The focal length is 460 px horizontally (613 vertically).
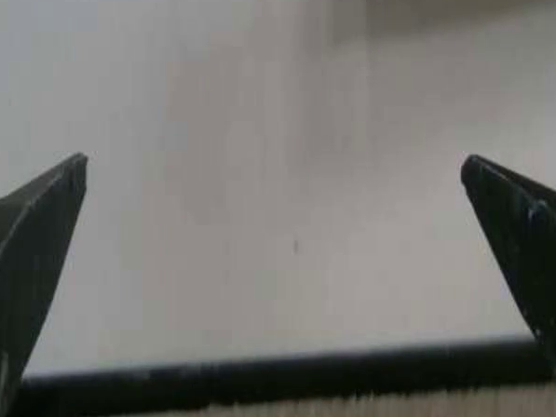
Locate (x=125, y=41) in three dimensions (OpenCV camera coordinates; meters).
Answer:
(-0.136, -0.112, 0.390)

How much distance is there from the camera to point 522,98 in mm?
453

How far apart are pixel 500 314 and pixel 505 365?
54 millimetres

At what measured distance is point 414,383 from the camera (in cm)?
57.0

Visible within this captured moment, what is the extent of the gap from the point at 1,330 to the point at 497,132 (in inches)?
18.62

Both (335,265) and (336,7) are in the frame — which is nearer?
(336,7)

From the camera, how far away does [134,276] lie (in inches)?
19.14

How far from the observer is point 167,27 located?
0.389 metres

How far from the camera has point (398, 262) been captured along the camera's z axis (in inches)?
20.13

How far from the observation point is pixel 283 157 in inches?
17.70

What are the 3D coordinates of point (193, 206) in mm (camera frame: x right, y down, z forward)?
(-86, -2, 460)

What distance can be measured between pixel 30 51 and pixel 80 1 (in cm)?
6.1

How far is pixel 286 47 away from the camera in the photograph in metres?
0.408

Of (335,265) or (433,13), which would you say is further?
(335,265)

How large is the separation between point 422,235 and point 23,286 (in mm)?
463

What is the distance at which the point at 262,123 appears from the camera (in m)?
0.433

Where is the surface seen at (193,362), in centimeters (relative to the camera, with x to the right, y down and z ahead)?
(-9.9, 13.4, 53.8)

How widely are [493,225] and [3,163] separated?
0.446 meters

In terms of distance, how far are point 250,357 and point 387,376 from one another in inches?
6.42

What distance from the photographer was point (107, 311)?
1.641 feet

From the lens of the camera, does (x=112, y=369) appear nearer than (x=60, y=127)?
No
